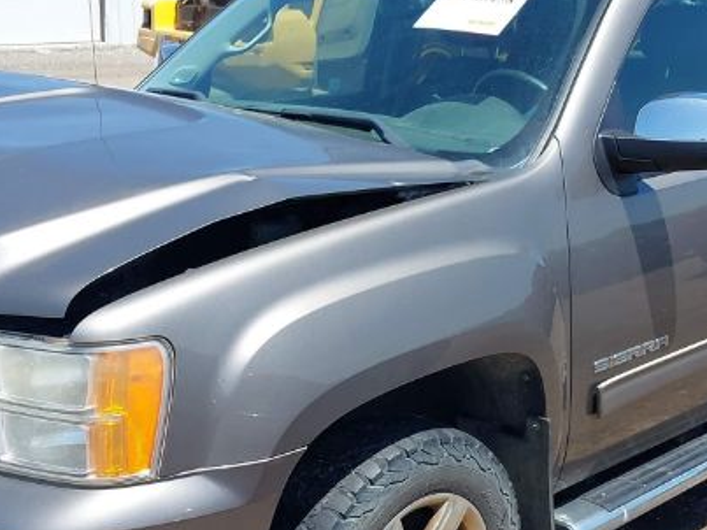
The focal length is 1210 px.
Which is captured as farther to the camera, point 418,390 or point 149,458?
point 418,390

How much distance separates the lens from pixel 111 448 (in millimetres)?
2335

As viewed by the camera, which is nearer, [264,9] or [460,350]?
[460,350]

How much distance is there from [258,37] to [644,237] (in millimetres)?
1540

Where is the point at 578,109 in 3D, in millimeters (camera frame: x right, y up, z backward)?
(595, 410, -3215)

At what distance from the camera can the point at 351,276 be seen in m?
2.60

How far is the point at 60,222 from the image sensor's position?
8.11ft

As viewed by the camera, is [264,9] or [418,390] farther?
[264,9]

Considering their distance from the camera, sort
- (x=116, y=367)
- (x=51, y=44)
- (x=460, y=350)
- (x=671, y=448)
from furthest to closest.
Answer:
(x=51, y=44) → (x=671, y=448) → (x=460, y=350) → (x=116, y=367)

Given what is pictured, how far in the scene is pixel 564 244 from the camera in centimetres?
308

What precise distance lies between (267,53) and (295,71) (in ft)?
0.72

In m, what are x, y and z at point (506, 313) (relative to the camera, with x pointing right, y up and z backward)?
(0.36, -0.12, -2.88)

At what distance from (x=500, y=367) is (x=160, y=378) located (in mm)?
1013

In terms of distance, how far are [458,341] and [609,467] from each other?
3.51 feet

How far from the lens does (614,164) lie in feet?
10.6

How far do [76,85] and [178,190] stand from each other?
4.17 ft

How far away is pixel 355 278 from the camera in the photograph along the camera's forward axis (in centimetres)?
260

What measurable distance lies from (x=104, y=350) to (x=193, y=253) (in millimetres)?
446

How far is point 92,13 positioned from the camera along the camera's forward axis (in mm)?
23379

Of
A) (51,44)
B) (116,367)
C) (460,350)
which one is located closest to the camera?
(116,367)

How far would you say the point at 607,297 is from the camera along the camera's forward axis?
321 cm

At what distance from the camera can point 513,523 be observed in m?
3.08

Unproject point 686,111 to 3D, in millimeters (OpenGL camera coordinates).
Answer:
(862, 396, -3130)
